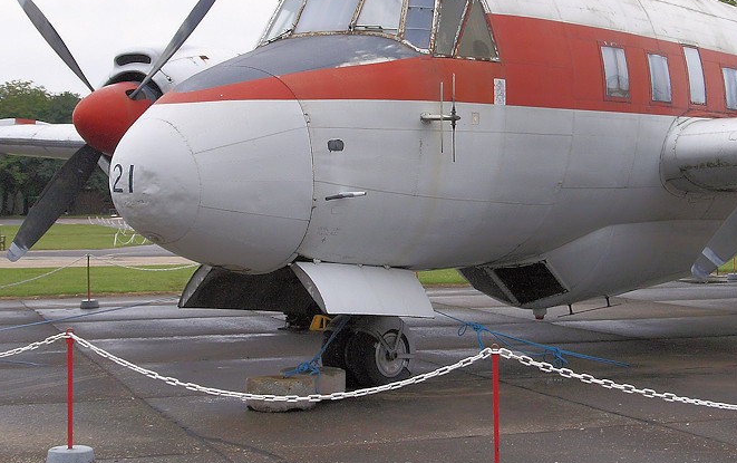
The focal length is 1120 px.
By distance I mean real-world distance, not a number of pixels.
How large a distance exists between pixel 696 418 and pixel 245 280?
4385 mm

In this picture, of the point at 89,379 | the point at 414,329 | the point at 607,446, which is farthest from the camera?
the point at 414,329

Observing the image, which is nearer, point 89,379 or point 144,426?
point 144,426

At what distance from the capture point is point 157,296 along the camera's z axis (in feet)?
74.6

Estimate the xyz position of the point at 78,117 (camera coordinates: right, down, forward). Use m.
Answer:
(-3.32, -1.32, 13.22)

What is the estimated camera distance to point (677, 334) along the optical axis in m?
15.3

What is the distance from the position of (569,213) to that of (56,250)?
32.3 meters

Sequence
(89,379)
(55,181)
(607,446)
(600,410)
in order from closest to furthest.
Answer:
(607,446)
(600,410)
(89,379)
(55,181)

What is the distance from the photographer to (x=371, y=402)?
1014cm

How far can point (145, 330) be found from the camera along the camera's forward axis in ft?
54.9

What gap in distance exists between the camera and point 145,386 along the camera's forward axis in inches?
450

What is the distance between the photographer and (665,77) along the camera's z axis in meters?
12.3

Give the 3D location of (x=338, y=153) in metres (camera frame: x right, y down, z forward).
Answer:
(-0.24, -0.64, 9.28)

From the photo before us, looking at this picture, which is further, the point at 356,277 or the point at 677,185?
the point at 677,185

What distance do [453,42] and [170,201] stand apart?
3.08 meters

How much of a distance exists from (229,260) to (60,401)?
2.57 metres

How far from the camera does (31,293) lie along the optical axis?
75.6ft

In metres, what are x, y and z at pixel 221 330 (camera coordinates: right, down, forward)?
(-2.13, 1.44, 16.78)

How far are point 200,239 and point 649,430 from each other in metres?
3.74

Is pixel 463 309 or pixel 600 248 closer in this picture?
pixel 600 248

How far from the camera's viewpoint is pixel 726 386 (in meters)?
10.6

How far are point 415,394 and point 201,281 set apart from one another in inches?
90.1

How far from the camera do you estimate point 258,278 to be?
11.0 metres
